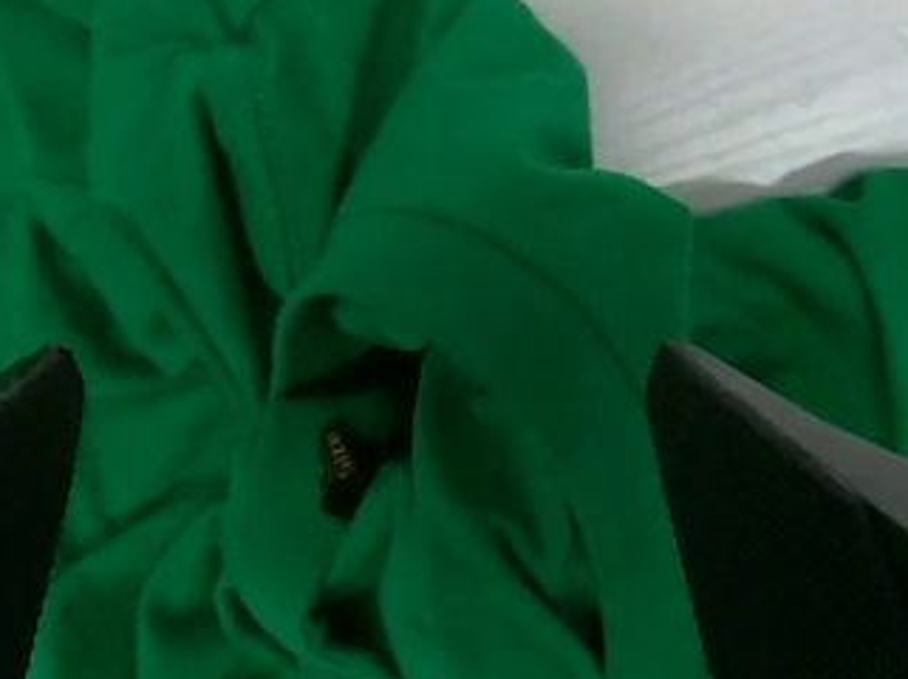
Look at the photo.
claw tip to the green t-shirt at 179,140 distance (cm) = 8.9
